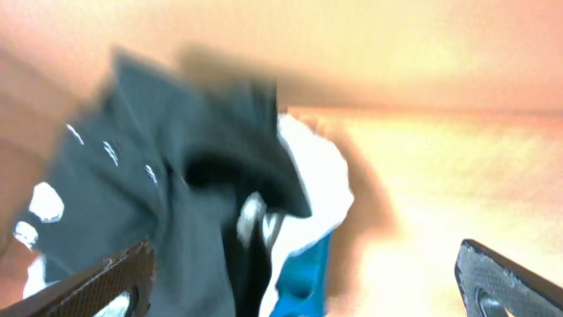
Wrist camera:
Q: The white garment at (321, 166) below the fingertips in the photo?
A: no
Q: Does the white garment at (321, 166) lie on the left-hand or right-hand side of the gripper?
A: right
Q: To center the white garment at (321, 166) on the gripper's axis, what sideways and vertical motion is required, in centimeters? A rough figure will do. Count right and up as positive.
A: 1, -7
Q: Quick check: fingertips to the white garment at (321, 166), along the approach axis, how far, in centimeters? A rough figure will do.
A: 18
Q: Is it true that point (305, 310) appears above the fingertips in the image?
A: no
